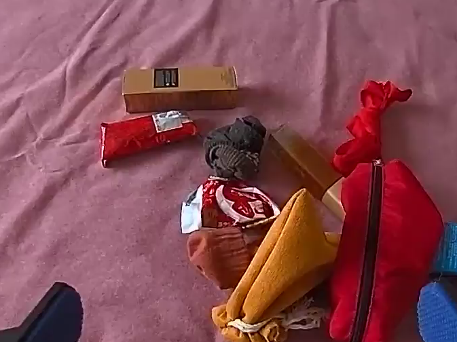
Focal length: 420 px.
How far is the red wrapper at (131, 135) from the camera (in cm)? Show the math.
True span ≈ 9.8 cm
Edge pixels: (100, 146), (187, 117)
Span in pixels = √((187 - 100)² + (146 - 117)²) = 92 px
Distance = focal length · true span / span in pixels = 420 · 9.8 / 92 = 44.7 cm
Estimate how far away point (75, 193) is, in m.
0.40
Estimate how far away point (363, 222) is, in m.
0.34
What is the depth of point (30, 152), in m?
0.42
